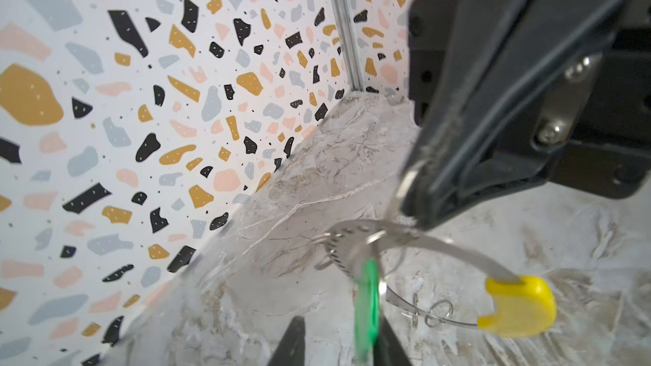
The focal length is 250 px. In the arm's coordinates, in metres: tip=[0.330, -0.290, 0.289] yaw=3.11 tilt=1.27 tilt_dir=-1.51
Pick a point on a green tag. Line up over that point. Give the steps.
Green tag: at (367, 314)
Where the gripper would land: below the picture
Error right in the picture ≈ 0.014 m
Error up in the picture ≈ 0.004 m
Picture right, in the arm's axes = (cos(yaw), sin(yaw)) = (cos(3.11), sin(3.11)) = (-1.000, 0.032)
Picture up, in the arm's axes = (-sin(yaw), cos(yaw)) = (-0.032, -1.000)
Move = error right × picture right + error up × picture up = 0.014 × (-1.000, 0.032) + 0.004 × (-0.032, -1.000) = (-0.014, -0.004) m
Target = tip + move = (0.330, -0.290) + (-0.014, -0.004) = (0.316, -0.294) m
Distance to move = √((-0.014)² + (-0.004)²) = 0.015 m
Lined up already (within 0.02 m)? 0.015 < 0.02, so yes
